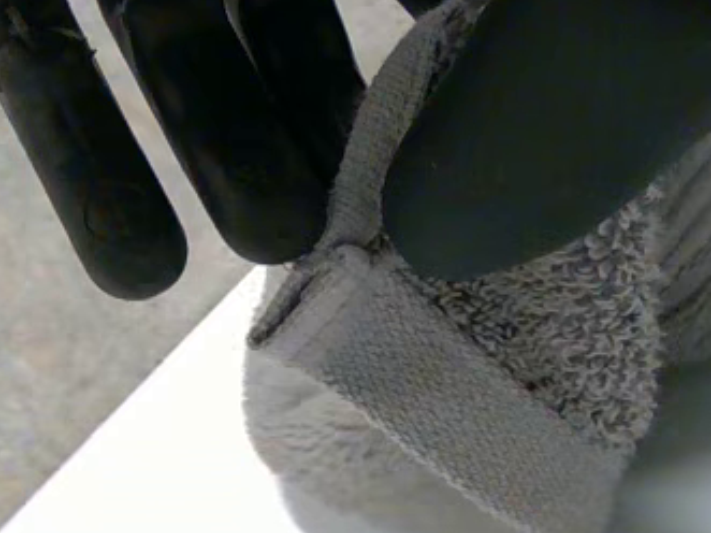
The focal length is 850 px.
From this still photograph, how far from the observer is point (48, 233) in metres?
0.596

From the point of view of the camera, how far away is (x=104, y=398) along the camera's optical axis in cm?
61.0

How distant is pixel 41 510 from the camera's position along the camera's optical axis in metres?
0.554

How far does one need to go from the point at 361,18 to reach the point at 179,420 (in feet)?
1.214

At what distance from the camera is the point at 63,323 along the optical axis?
0.600 metres

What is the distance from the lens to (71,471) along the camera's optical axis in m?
0.571

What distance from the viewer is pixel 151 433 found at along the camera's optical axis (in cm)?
51.7

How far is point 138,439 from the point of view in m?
0.526

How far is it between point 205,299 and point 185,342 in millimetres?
40

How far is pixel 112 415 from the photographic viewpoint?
605mm

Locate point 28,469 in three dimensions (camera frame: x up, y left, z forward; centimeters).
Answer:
(-14.2, 22.8, 59.0)

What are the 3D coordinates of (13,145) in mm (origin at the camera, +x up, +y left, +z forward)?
(84, 236, 587)

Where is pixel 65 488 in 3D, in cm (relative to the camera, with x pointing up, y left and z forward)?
(-14.6, 19.0, 55.4)

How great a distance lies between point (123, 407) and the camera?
1.987ft
